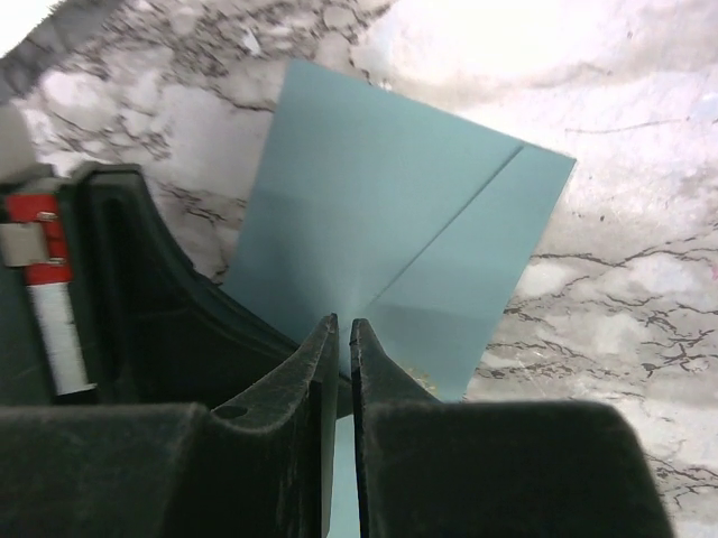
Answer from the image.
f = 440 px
I need the actual distance from the envelope at (381, 213) to the surface at (477, 272), not the on-screen one. Use cm.
4.3
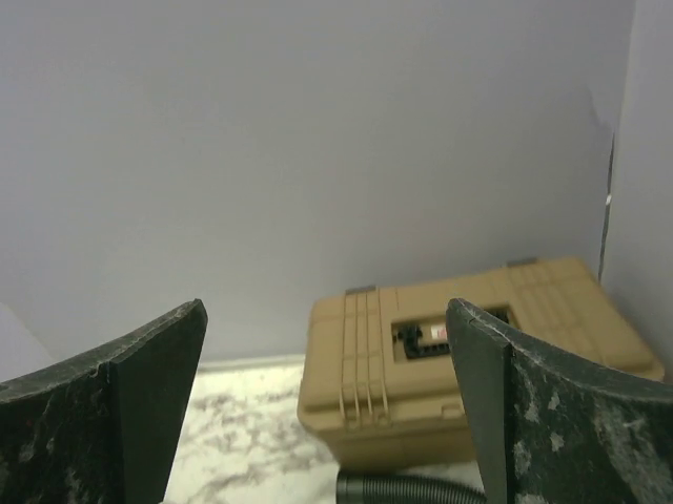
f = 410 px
I need the actual distance from the tan case at (429, 380) to the surface at (650, 369), not the on-screen one. Use cm.
24.9
